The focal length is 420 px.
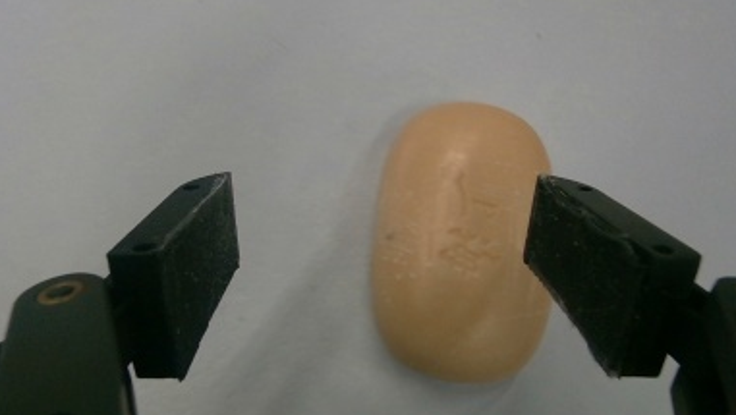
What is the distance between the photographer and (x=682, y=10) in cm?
18.1

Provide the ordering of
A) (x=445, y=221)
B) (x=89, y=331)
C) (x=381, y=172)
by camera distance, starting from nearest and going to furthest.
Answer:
(x=89, y=331)
(x=445, y=221)
(x=381, y=172)

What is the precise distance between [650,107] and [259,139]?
0.520ft

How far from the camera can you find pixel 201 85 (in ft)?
0.57

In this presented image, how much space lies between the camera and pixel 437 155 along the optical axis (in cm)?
14.3

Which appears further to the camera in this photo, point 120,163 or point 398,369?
point 120,163

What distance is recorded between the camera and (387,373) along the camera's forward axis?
14.6 centimetres

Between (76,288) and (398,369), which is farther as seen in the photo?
(398,369)

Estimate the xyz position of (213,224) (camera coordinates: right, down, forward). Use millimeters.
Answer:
(-35, 4, 92)

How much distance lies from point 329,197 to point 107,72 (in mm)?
114

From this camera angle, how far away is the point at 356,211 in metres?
0.16

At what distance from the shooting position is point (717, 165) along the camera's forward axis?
0.17 metres

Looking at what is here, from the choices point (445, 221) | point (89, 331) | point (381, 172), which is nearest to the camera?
point (89, 331)

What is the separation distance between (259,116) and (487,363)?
12.5 cm

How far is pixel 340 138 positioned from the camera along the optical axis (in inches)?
6.64

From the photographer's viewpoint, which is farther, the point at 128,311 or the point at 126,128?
the point at 126,128

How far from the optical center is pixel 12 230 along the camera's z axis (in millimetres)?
160

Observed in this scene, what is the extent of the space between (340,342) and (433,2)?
5.82 inches

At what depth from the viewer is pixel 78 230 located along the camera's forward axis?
0.16 meters

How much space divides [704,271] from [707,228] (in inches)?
0.64

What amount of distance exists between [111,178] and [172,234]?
0.376 feet

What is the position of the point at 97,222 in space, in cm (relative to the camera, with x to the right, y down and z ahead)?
(-10.7, 0.6, 16.0)

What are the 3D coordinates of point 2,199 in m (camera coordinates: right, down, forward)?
(-0.148, -0.003, 0.163)
